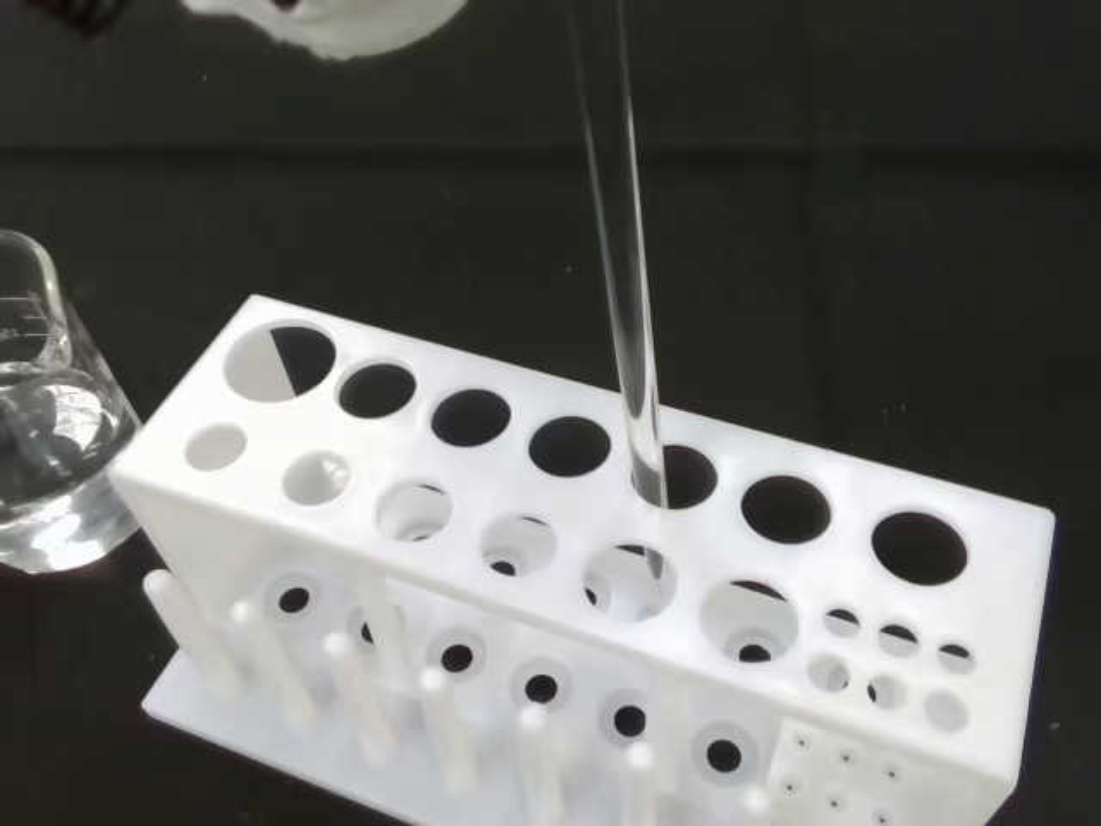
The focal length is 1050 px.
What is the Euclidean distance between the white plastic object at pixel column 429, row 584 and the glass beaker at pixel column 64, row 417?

14.5 cm

